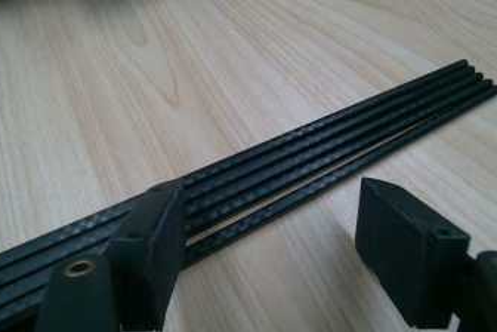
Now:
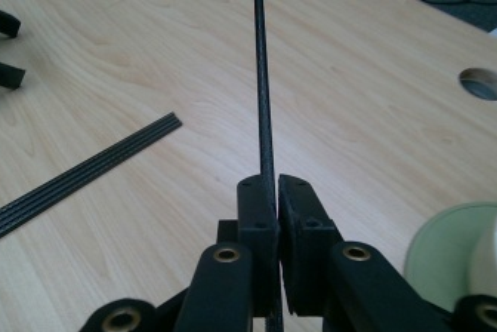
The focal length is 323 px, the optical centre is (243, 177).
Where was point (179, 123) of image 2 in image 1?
[488, 84]
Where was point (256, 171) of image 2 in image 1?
out of view
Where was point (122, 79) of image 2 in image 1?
out of view
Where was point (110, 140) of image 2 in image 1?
[332, 96]
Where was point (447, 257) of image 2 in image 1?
out of view
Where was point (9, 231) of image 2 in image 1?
hidden
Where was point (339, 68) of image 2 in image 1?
out of view
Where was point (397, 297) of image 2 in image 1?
on the gripper
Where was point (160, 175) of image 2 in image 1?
[470, 193]
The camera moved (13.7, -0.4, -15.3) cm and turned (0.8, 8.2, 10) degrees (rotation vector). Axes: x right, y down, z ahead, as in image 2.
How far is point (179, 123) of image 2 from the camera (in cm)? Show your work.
Match in image 1: (488, 84)
Lens distortion: small
Corrected for the turn = (488, 84) rotated by (-0.8, -8.2, -10) degrees = (404, 63)
Disparity in x = 404 - 179 = 225 px
Pixels from centre = 404 - 243 = 161 px
Depth = (focal length * move right - pixels from centre * move ahead) / disparity = (323 * 13.7 - 161 * (-15.3)) / 225 = (4425.1 - (-2463.3)) / 225 = 6888.4 / 225 = 30.6 cm
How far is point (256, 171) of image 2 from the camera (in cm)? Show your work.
Match in image 1: out of view, so can't triangulate
Depth ≈ 28.1 cm
